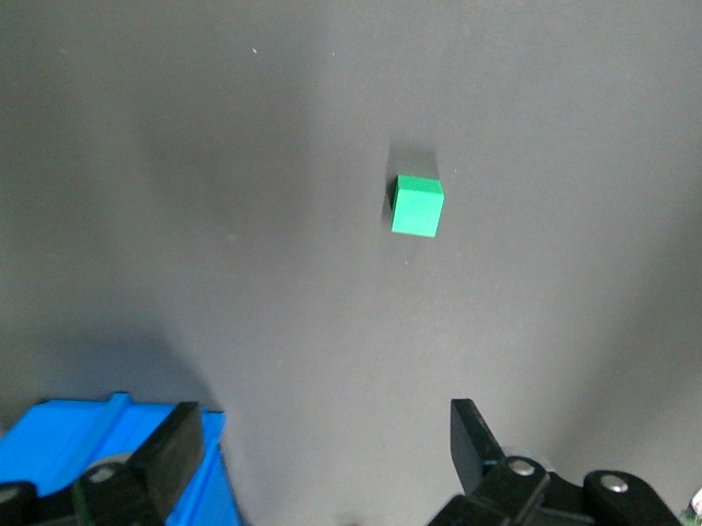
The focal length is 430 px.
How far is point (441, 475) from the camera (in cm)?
54.9
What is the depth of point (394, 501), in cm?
58.8
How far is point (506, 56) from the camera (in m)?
0.297
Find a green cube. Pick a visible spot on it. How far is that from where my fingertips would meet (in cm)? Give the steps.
Where the fingertips would meet: at (327, 428), depth: about 16.4 cm
Green cube: at (418, 196), depth: about 32.0 cm
Forward = object depth - fingertip depth = 32.0 - 16.4 = 15.6 cm
Right of the fingertips: about 5.9 cm
Down from the fingertips: about -11.6 cm
Distance = sqrt(forward^2 + right^2 + down^2) = sqrt(15.6^2 + 5.9^2 + (-11.6)^2) = 20.3 cm
